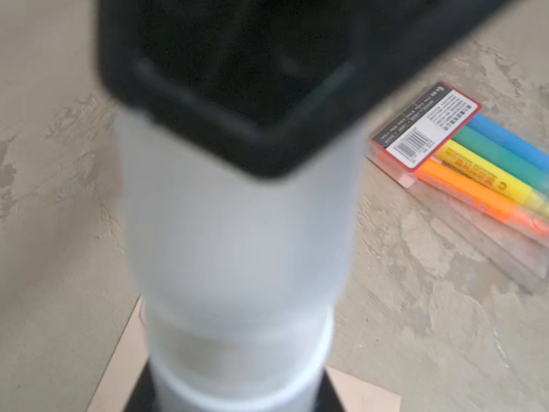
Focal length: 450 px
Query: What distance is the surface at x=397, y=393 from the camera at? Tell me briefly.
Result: About 27.8cm.
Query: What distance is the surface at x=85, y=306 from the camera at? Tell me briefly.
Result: About 29.2cm.
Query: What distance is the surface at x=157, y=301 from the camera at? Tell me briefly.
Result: About 5.5cm.
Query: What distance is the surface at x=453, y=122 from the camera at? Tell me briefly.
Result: About 35.0cm.
